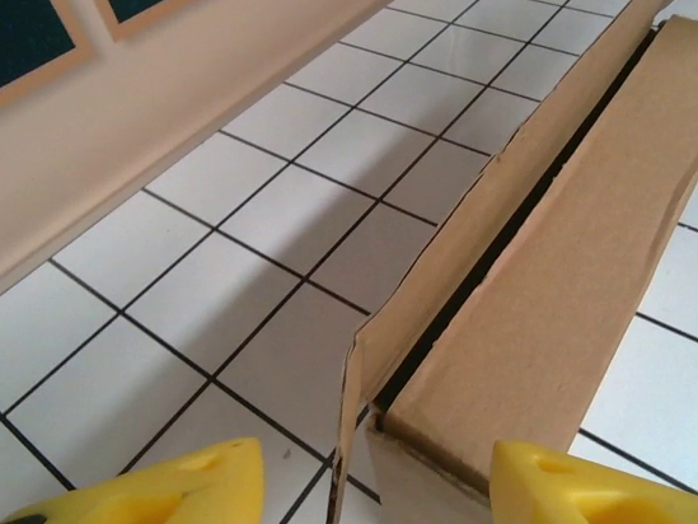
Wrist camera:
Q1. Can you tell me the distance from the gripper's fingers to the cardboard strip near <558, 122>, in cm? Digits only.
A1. 15.6

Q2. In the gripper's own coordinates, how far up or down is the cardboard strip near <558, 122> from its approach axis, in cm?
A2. up by 4.1

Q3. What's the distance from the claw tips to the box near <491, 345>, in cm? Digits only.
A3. 7.5

